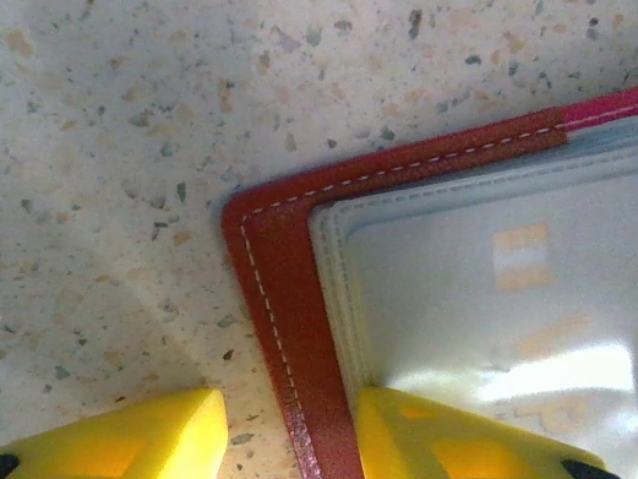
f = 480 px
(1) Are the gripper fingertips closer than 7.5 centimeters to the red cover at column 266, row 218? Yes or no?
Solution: yes
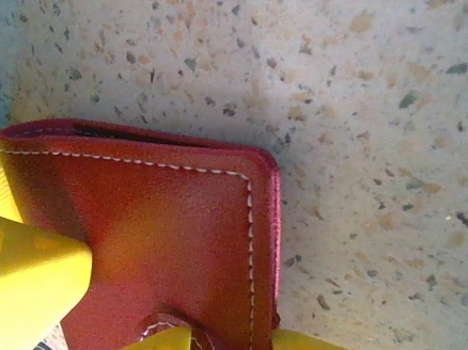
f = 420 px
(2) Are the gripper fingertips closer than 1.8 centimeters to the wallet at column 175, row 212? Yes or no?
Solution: no
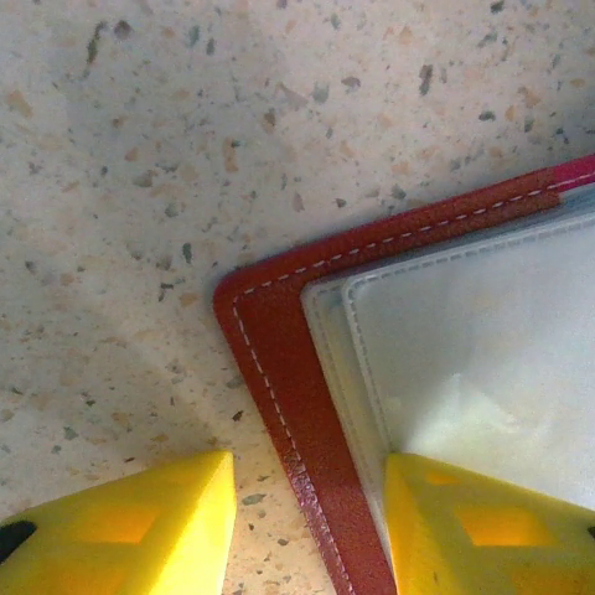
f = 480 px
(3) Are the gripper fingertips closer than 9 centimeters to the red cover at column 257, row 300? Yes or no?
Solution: yes
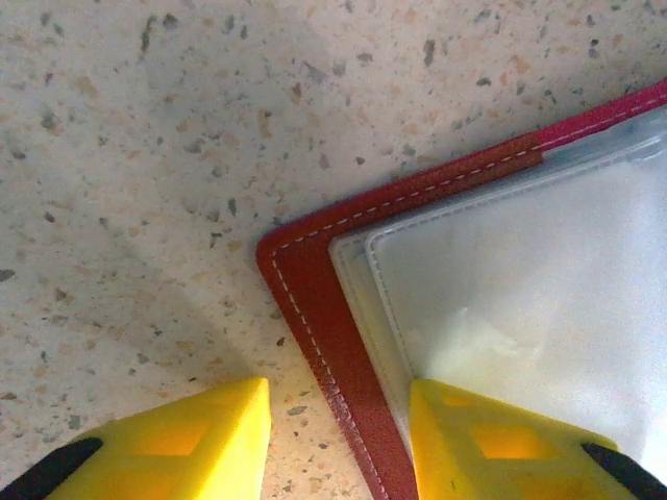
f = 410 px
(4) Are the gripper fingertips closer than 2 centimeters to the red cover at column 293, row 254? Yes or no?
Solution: no
